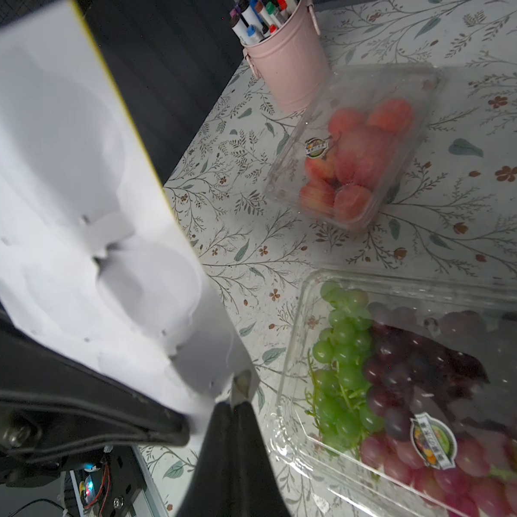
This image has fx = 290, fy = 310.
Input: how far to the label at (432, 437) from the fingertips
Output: ~12.9 cm
